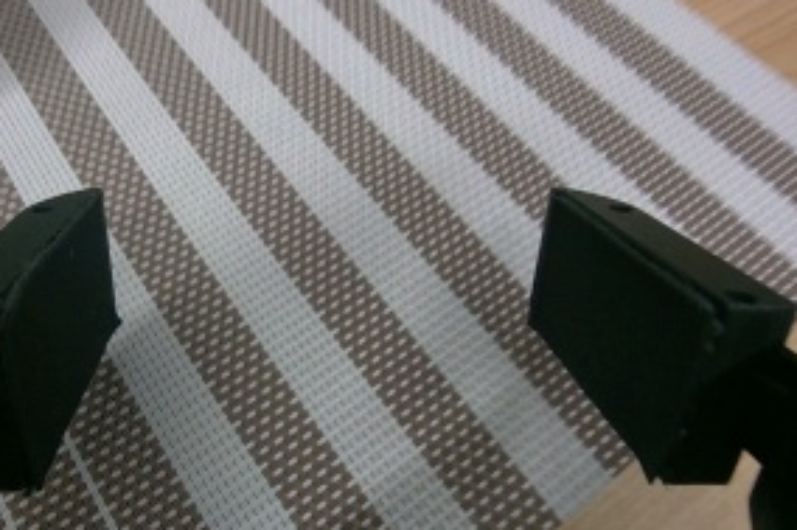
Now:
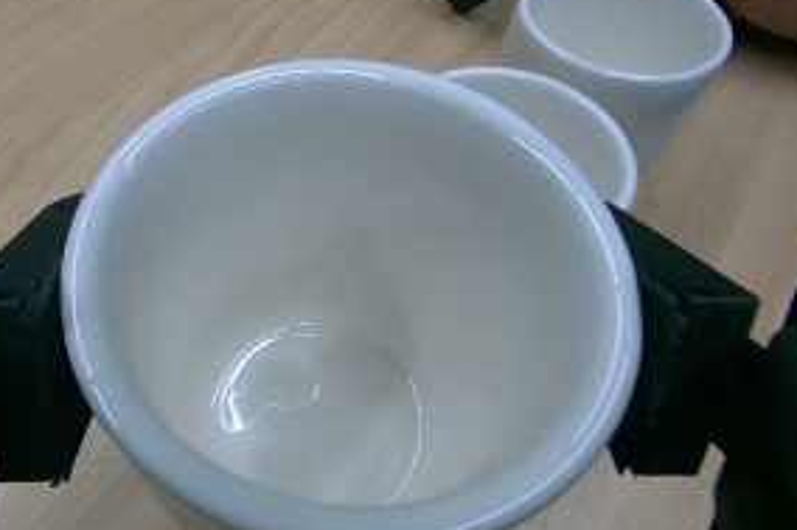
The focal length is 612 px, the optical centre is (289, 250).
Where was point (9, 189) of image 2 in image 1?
out of view
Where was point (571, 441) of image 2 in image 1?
out of view
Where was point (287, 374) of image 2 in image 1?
out of view
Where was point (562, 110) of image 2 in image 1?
out of view
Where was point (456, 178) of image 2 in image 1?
out of view
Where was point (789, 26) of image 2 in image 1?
out of view
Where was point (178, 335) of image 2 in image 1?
out of view
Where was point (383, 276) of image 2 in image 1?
out of view
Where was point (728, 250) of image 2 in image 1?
out of view
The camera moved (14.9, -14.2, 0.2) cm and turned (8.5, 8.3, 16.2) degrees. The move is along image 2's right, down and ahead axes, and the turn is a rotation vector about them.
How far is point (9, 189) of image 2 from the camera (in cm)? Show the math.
Same point in image 1: out of view, so can't triangulate
Estimated depth ≈ 23.7 cm
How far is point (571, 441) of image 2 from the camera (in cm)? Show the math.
Same point in image 1: out of view, so can't triangulate
Estimated depth ≈ 6.9 cm
